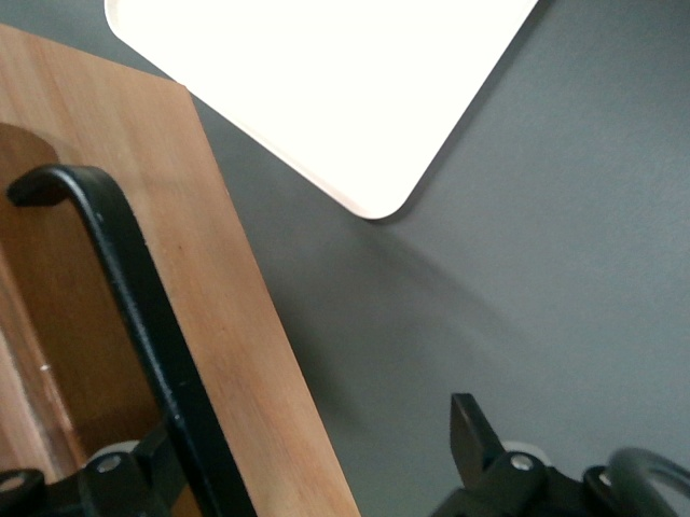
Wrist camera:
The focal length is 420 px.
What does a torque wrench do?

It tightens a bolt or nut to a set torque.

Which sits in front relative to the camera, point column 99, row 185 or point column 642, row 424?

point column 99, row 185

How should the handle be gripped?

Around the middle of its long bar.

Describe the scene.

A wooden panel with a black bar handle fills the left side, in front of a plain grey surface. A bright white panel with rounded corners is at the top, and black gripper parts show along the bottom edge.

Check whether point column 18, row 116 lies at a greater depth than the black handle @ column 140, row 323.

Yes

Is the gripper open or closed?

The gripper looks open, with a wide gap between the black parts at the bottom edge.

